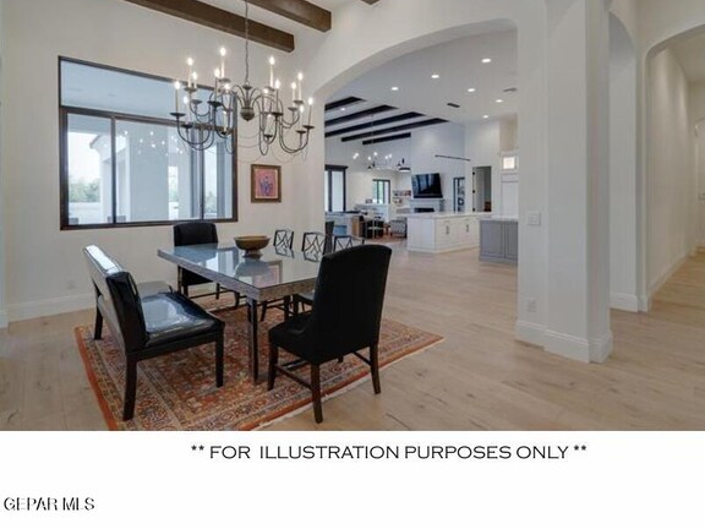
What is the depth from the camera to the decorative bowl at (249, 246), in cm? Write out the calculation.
Edge pixels: (234, 240), (269, 240)
True size parallel to the image plane ≈ 31.8 cm
Size in the image = 269 − 234 = 35 px
Focal length ≈ 390 px
Distance from the camera = focal length × true size ÷ size in the image = 390 × 31.8 ÷ 35 = 354.3 cm
